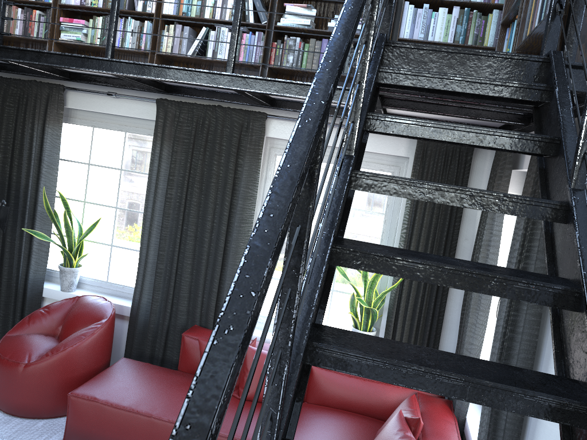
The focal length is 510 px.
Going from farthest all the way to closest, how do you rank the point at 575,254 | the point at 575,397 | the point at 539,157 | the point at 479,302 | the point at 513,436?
the point at 479,302 → the point at 513,436 → the point at 539,157 → the point at 575,254 → the point at 575,397

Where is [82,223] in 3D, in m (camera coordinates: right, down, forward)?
(-1.90, 0.21, 4.58)

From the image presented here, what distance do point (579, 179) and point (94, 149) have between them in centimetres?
415

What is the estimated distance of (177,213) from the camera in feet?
13.7

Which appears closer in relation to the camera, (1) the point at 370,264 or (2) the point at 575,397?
(2) the point at 575,397

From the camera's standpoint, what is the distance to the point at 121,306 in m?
4.34

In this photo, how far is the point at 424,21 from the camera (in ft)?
11.5

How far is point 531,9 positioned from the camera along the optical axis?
2.24 meters

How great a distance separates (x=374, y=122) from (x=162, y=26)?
9.63 feet

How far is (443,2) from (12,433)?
4.10 m

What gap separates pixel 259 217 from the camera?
0.61 m

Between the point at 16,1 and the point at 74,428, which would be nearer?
the point at 74,428

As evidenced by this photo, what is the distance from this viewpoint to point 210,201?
13.3 ft

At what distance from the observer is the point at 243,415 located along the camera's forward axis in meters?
3.30

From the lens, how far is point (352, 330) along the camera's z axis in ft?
13.0

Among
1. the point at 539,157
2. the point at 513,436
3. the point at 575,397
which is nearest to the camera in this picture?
the point at 575,397

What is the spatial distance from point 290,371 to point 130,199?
3.84 metres

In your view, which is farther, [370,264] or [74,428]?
[74,428]

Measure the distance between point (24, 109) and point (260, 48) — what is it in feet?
7.18

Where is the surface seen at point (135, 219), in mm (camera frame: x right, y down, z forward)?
(-1395, 177, 4488)

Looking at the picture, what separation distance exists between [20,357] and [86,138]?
1.93 metres

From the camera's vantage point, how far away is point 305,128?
725 mm

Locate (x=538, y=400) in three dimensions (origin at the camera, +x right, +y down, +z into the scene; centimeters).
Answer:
(45, 37, 94)
